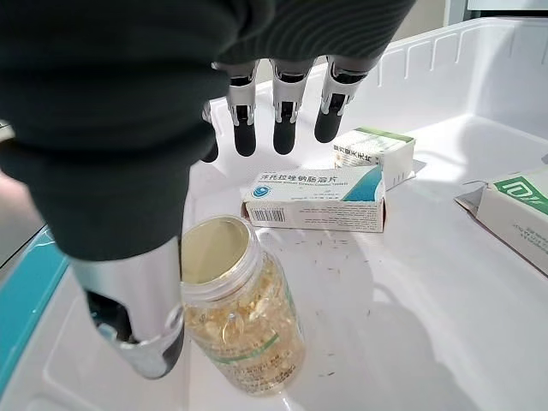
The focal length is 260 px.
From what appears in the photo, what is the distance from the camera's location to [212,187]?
1.098ft

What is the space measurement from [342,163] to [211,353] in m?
0.234

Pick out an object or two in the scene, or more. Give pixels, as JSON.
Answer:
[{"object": "small green-and-white box", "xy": [374, 153]}, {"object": "white-and-blue medicine box", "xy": [317, 199]}]

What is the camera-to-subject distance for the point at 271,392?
15.5cm

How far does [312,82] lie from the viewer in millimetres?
291

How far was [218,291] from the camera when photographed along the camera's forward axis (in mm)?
115

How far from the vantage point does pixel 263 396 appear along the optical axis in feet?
0.512

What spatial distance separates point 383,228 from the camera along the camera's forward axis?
22.7 cm

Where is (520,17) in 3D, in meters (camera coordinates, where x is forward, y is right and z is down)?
(0.267, 0.260, -0.198)

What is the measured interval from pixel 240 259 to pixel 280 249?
123 mm

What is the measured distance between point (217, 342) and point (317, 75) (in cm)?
27.4

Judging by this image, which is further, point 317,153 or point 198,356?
point 317,153

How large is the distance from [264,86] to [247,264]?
0.231 metres

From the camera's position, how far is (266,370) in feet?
0.467

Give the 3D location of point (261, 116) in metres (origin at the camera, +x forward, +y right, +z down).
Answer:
(0.302, -0.008, -0.105)

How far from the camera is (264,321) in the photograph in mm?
129
